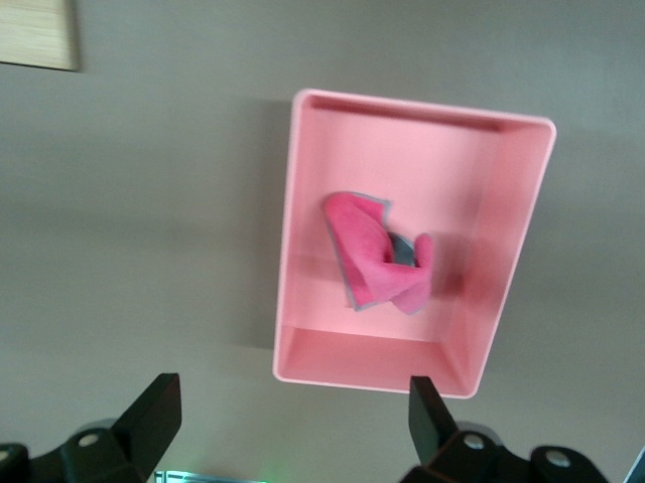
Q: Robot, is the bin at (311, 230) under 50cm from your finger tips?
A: Yes.
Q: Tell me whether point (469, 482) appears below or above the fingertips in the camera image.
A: Below.
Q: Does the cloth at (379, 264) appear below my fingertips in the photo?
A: No.
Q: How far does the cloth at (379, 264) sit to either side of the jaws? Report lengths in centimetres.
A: right 8.1
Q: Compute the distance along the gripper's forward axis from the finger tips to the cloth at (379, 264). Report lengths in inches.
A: 12.6
